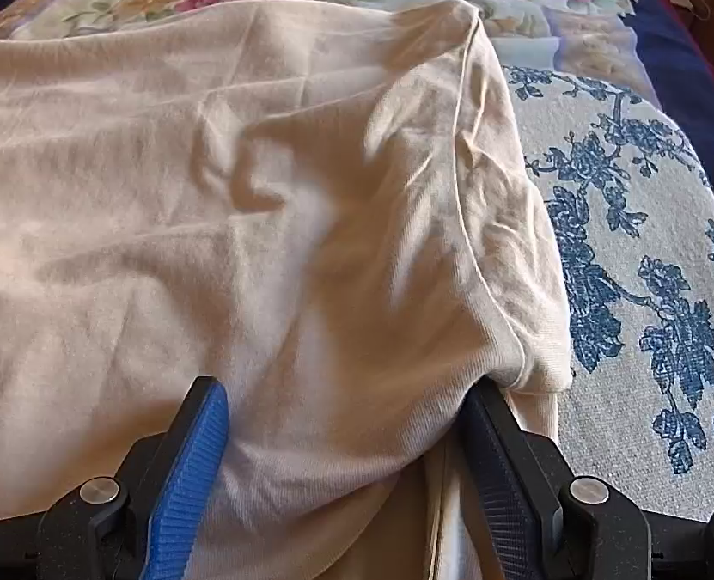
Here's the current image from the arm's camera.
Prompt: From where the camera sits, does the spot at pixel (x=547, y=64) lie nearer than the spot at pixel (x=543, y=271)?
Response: No

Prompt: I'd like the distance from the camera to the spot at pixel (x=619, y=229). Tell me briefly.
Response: Maybe 16.3cm.

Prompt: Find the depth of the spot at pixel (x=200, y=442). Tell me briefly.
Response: The spot at pixel (x=200, y=442) sits about 9.7cm away.

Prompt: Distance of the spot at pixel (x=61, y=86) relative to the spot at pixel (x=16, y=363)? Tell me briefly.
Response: Looks like 14.6cm.

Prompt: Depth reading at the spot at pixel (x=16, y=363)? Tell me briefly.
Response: About 12.2cm from the camera.

